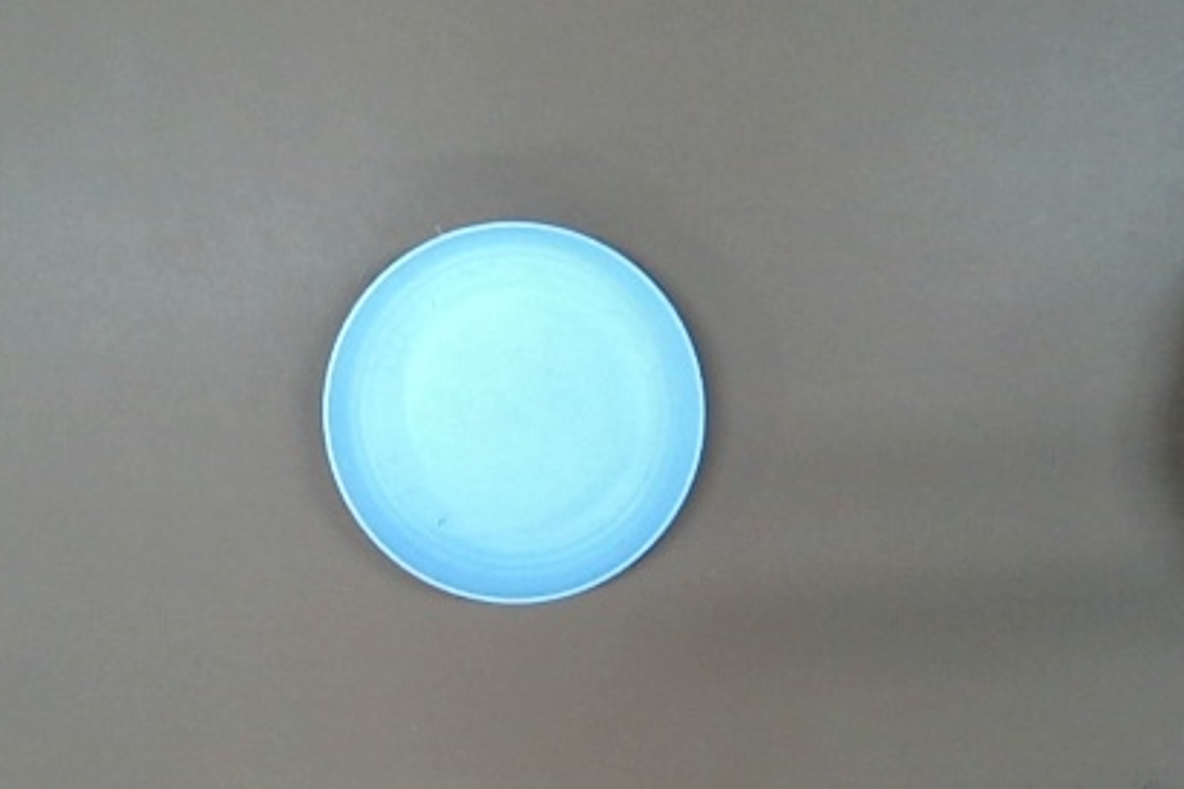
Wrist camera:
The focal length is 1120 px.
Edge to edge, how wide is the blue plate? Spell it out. Twenty centimetres.
